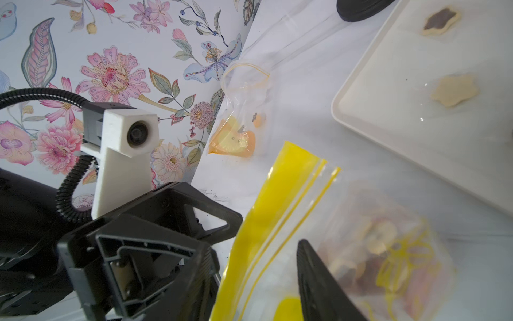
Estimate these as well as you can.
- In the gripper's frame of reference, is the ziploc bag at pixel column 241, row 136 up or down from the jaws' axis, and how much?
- Down: 0.061 meters
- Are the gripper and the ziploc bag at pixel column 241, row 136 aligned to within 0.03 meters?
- No
